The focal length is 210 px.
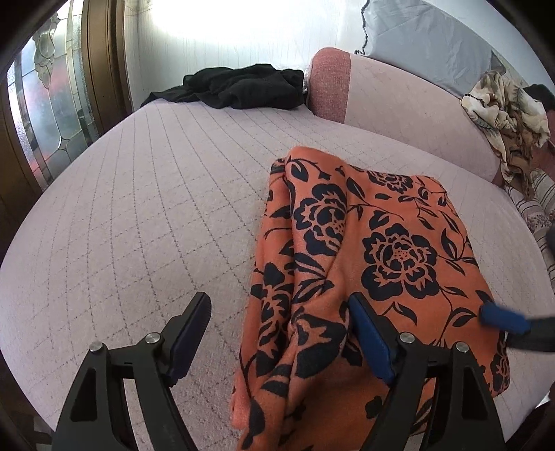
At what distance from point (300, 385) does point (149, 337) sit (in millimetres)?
63

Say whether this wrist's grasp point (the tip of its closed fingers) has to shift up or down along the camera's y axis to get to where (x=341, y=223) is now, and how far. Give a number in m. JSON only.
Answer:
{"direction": "up", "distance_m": 0.045}

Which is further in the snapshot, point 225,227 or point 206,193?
point 206,193

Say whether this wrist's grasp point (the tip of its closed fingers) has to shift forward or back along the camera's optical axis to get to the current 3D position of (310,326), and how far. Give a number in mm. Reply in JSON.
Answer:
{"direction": "back", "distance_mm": 41}

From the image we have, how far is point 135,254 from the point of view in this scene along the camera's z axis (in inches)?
6.19

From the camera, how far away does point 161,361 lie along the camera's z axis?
5.9 centimetres

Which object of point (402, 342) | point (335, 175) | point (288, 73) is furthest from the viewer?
point (288, 73)

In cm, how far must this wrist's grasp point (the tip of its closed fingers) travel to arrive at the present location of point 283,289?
1.5

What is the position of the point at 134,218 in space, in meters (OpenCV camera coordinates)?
(-0.147, -0.020, 0.185)

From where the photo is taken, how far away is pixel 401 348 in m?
0.06

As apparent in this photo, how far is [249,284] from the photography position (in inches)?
6.01

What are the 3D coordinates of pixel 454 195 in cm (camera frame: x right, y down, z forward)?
(34.3, -8.3, 29.8)

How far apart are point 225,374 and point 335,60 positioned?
0.68m

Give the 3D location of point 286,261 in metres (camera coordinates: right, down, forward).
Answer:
(0.006, 0.014, 0.129)

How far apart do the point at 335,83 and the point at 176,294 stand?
580 mm

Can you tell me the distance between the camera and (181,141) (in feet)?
1.02

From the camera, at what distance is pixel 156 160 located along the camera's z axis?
0.875 ft

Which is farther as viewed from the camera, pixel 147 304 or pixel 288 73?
pixel 288 73

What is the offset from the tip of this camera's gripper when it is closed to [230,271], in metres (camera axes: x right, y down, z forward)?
(-0.035, -0.009, 0.028)

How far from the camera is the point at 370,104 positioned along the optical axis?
43.9 centimetres

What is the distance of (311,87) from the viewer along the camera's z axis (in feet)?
1.56

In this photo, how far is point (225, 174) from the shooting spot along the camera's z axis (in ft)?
0.81

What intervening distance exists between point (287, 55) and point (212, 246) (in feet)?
2.69

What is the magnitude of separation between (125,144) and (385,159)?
19.59 inches

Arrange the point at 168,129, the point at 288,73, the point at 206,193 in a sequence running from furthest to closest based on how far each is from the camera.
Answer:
the point at 288,73 > the point at 168,129 > the point at 206,193

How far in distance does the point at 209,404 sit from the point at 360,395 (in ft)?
0.28

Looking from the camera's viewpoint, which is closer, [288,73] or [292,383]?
[292,383]
